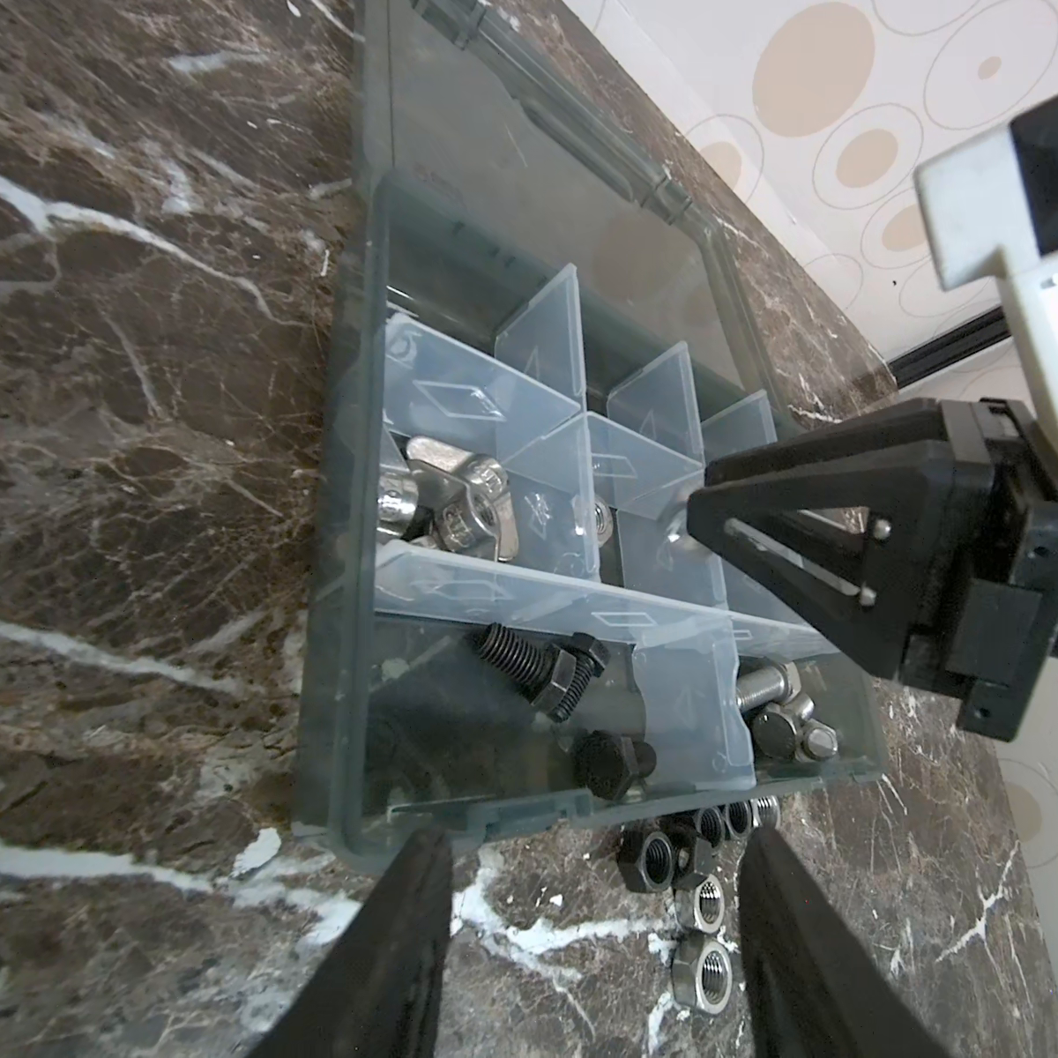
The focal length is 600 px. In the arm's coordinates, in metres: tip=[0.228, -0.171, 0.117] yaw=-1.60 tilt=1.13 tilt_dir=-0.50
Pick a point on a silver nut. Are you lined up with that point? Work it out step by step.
Silver nut: pixel (702, 975)
Spot straight below the gripper: (310, 866)
Error right in the image ≈ 0.155 m
Error up in the image ≈ -0.037 m
Image right, in the arm's axes = (cos(yaw), sin(yaw)) = (cos(-1.60), sin(-1.60)) = (-0.029, -1.000)
Image up, in the arm's axes = (-sin(yaw), cos(yaw)) = (1.000, -0.029)
Move = error right × image right + error up × image up = 0.155 × (-0.029, -1.000) + (-0.037) × (1.000, -0.029) = (-0.041, -0.154) m
Goal = tip + move = (0.228, -0.171) + (-0.041, -0.154) = (0.187, -0.325) m
Distance to move = √((-0.041)² + (-0.154)²) = 0.159 m
Lined up (within 0.02 m)? 0.159 ≥ 0.02, so no
